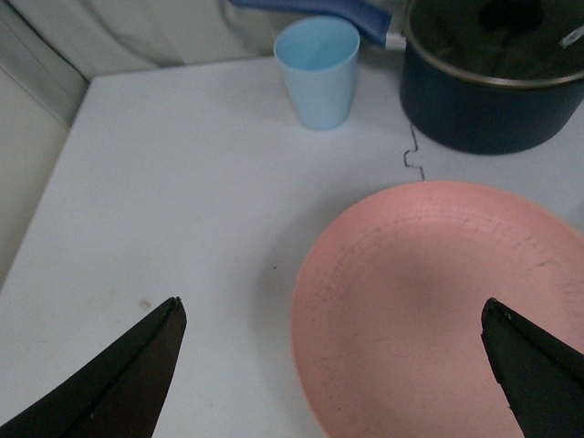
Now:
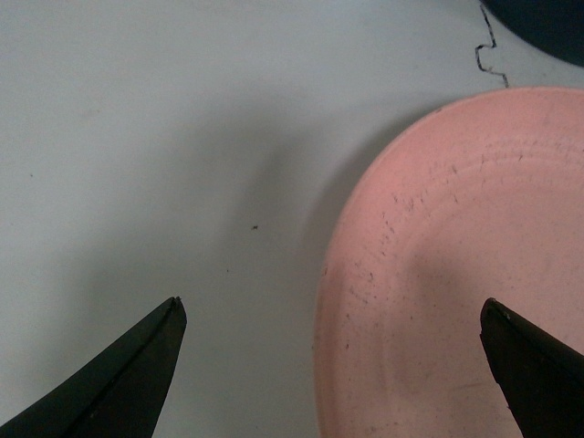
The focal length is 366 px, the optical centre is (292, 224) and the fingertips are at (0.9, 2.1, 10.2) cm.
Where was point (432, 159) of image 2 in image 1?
[363, 225]
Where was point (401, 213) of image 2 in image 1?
[346, 255]
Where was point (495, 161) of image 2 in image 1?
[403, 222]
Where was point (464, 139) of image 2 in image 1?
[382, 212]
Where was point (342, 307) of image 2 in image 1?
[311, 302]
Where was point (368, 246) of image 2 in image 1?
[326, 273]
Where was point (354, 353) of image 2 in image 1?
[317, 323]
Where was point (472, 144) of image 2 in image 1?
[388, 214]
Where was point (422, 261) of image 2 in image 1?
[358, 279]
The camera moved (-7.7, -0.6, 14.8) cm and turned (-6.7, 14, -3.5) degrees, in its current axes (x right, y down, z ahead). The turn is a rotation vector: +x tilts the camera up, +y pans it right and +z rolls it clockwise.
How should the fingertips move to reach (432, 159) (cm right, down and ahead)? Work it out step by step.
Same point in image 1: (363, 225)
Lens distortion: small
Without the rotation = (363, 225) rotated by (6.7, -14, 3.5) degrees = (274, 184)
Parallax in x = 274 − 432 = -158 px
Pixels from centre = 274 − 292 = -18 px
Depth = (focal length × move right − pixels from centre × move ahead) / parallax = (366 × (-7.7) − (-18) × 14.8) / (-158) = (-2818.2 − (-266.4)) / (-158) = -2551.8 / (-158) = 16.2 cm
Right of the camera = (x − centre x) × depth / focal length = (432 − 292) × 16.2 / 366 = 6.2 cm
Down from the camera = (y − centre y) × depth / focal length = (159 − 224) × 16.2 / 366 = -2.9 cm
From the fingertips = (right, down, depth) − fingertips = (6.2, -2.9, 16.2) − (0.9, 2.1, 10.2) = (5.3, -5.0, 6.0) cm
Would closing now pinch that exact spot? no
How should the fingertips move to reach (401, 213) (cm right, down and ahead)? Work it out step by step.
Same point in image 1: (346, 255)
Lens distortion: small
Without the rotation = (346, 255) rotated by (6.7, -14, 3.5) degrees = (255, 212)
Parallax in x = 255 − 401 = -146 px
Pixels from centre = 255 − 292 = -37 px
Depth = (focal length × move right − pixels from centre × move ahead) / parallax = (366 × (-7.7) − (-37) × 14.8) / (-146) = (-2818.2 − (-547.6)) / (-146) = -2270.6 / (-146) = 15.6 cm
Right of the camera = (x − centre x) × depth / focal length = (401 − 292) × 15.6 / 366 = 4.6 cm
Down from the camera = (y − centre y) × depth / focal length = (213 − 224) × 15.6 / 366 = -0.5 cm
From the fingertips = (right, down, depth) − fingertips = (4.6, -0.5, 15.6) − (0.9, 2.1, 10.2) = (3.7, -2.6, 5.4) cm
Would closing now pinch that exact spot? no
